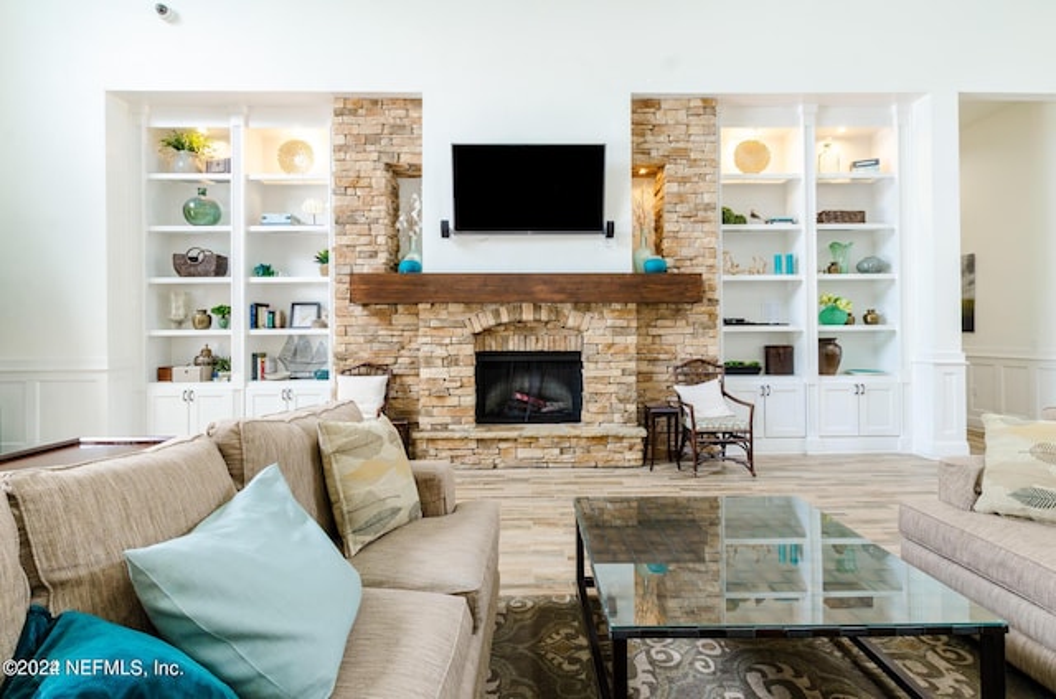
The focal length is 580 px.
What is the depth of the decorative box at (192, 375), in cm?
512.5
